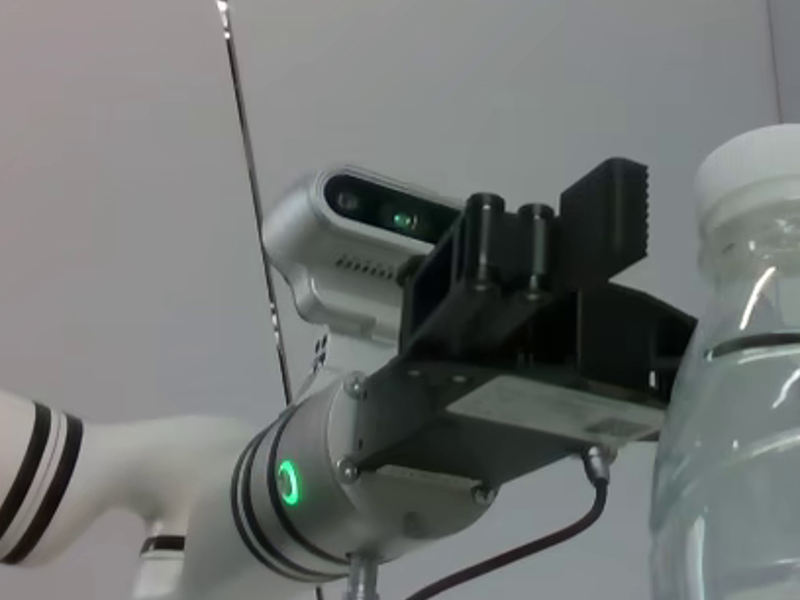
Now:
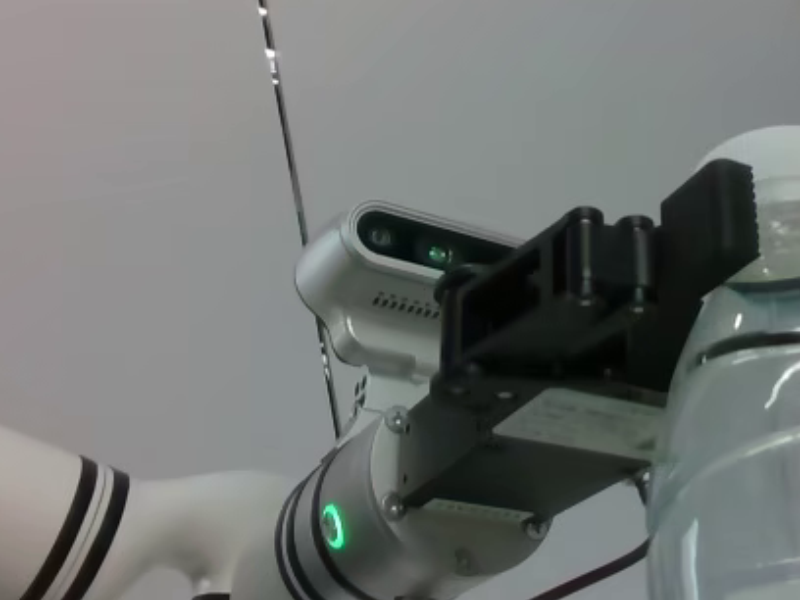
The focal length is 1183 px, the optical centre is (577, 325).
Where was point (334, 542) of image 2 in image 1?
[289, 497]
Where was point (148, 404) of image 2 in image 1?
[95, 354]
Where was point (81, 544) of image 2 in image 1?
[37, 487]
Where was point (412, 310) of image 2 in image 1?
[375, 273]
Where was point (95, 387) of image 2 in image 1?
[42, 335]
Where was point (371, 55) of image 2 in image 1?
[324, 10]
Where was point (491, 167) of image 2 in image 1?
[442, 126]
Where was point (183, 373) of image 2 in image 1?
[131, 323]
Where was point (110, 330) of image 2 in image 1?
[58, 279]
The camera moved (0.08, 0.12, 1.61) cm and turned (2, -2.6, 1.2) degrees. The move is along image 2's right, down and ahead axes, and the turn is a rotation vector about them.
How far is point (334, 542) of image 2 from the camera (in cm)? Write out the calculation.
Same point in image 1: (289, 497)
Lens distortion: small
With the camera's turn undone = (289, 497) rotated by (-2, 2.6, -1.2) degrees = (348, 543)
Shift in x = 348 - 334 = 14 px
Pixels from centre = 348 - 577 = -229 px
Depth = (focal length × move right - pixels from centre × move ahead) / shift = (1183 × 0.08 - (-229) × 1.61) / 14 = (94.64 - (-368.69)) / 14 = 463.33 / 14 = 33.1 cm
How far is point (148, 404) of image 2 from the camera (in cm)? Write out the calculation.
Same point in image 1: (95, 354)
Lens distortion: small
With the camera's turn undone = (95, 354) rotated by (-2, 2.6, -1.2) degrees = (157, 404)
Shift in x = 157 - 148 = 9 px, too small to triangulate
Estimated depth ≈ 71.6 cm
